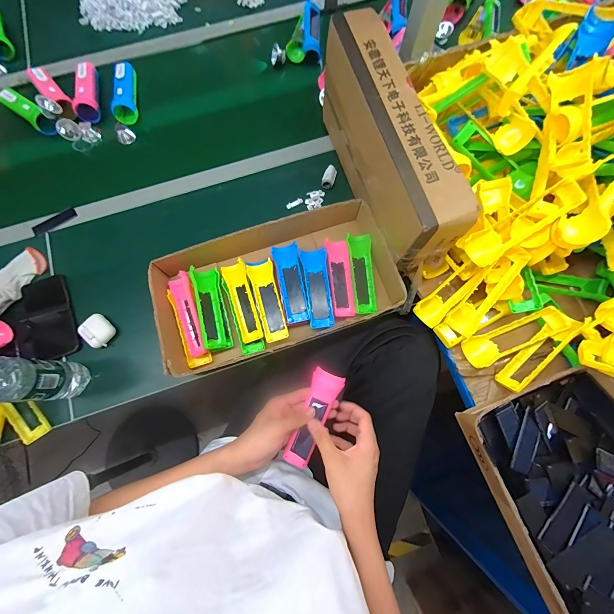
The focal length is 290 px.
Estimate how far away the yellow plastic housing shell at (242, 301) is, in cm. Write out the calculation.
Opposite edges: (231, 264), (254, 342)
Physical size ≈ 15.2 cm
Apparent size = √((254 - 231)² + (342 - 264)²) = 81 px
Distance = focal length · physical size / apparent size = 290 · 15.2 / 81 = 54.4 cm
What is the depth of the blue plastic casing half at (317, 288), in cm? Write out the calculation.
Opposite edges: (312, 250), (321, 329)
Physical size ≈ 15.1 cm
Apparent size = √((321 - 312)² + (329 - 250)²) = 80 px
Distance = focal length · physical size / apparent size = 290 · 15.1 / 80 = 54.7 cm
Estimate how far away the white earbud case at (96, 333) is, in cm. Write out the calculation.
Opposite edges: (82, 322), (107, 346)
Physical size ≈ 6.5 cm
Apparent size = √((107 - 82)² + (346 - 322)²) = 35 px
Distance = focal length · physical size / apparent size = 290 · 6.5 / 35 = 53.9 cm
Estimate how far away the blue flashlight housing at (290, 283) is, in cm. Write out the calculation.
Opposite edges: (283, 245), (301, 323)
Physical size ≈ 15.2 cm
Apparent size = √((301 - 283)² + (323 - 245)²) = 80 px
Distance = focal length · physical size / apparent size = 290 · 15.2 / 80 = 55.1 cm
